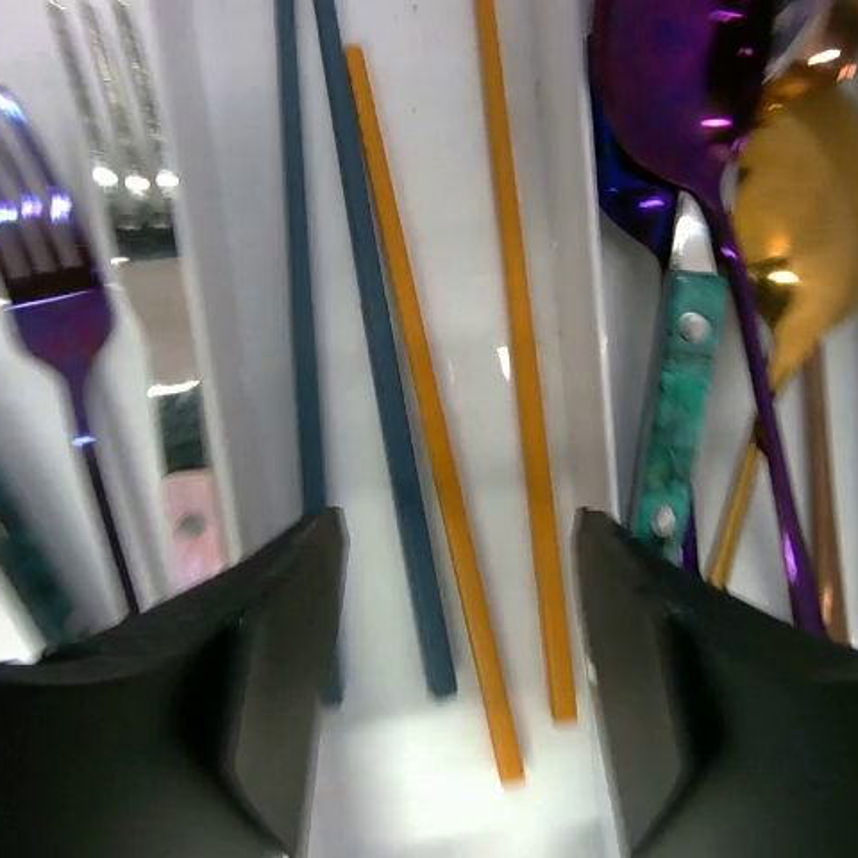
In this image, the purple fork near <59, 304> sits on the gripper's left.
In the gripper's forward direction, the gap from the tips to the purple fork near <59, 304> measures 4.3 centimetres.
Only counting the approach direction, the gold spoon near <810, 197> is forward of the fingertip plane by 6.5 centimetres.
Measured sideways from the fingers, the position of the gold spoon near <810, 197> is 8.2 centimetres to the right.
